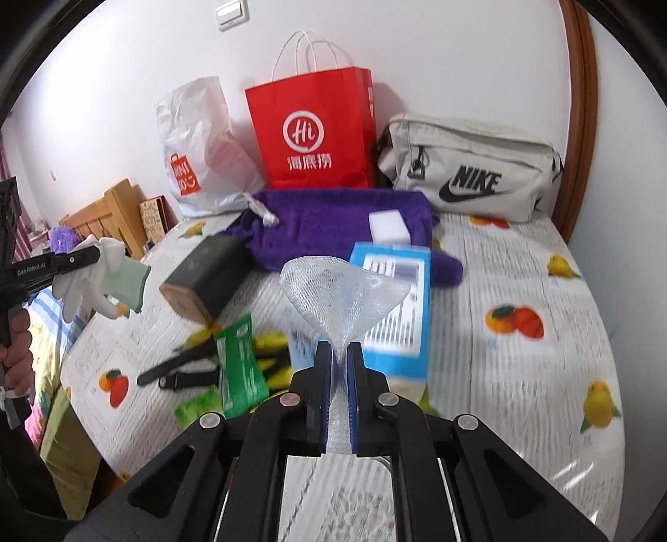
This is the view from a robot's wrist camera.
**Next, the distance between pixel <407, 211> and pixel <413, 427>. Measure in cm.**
40.6

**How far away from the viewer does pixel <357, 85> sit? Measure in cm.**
34.7

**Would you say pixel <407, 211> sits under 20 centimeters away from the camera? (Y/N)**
N

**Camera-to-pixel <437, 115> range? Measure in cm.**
43.8

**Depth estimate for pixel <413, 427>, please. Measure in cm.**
6.1

